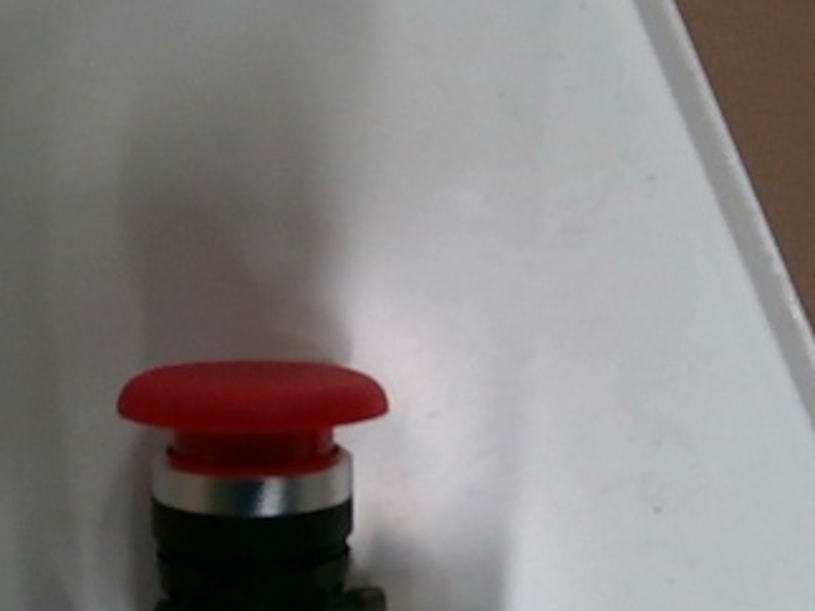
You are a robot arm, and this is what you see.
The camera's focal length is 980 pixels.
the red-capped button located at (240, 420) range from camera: 0.14 m
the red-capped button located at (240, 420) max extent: 0.03 m
